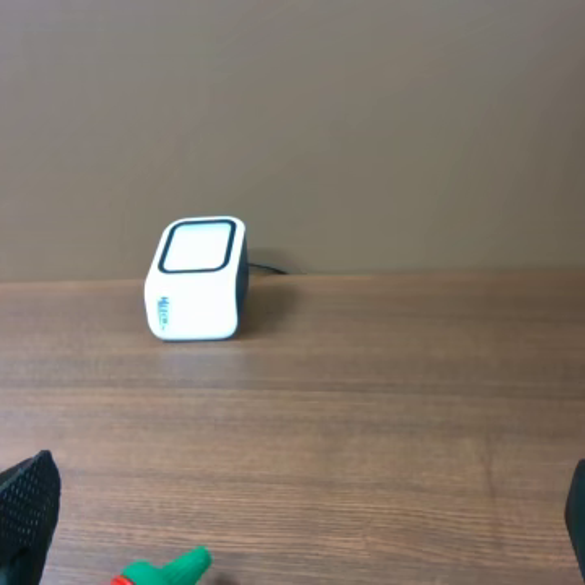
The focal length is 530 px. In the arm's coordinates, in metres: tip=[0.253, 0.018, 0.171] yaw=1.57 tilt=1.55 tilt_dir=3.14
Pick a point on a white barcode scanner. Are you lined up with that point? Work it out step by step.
White barcode scanner: pixel (197, 281)
Going straight down, the gripper lands: below the image
Error right in the image ≈ -0.119 m
Error up in the image ≈ 0.380 m
Image right, in the arm's axes = (cos(yaw), sin(yaw)) = (cos(1.57), sin(1.57)) = (0.001, 1.000)
Image up, in the arm's axes = (-sin(yaw), cos(yaw)) = (-1.000, 0.001)
Move = error right · image right + error up · image up = -0.119 · (0.001, 1.000) + 0.380 · (-1.000, 0.001) = (-0.380, -0.119) m
Target = tip + move = (0.253, 0.018) + (-0.380, -0.119) = (-0.127, -0.101) m
Distance to move = √((-0.380)² + (-0.119)²) = 0.398 m
Lined up (within 0.02 m)? 0.398 ≥ 0.02, so no
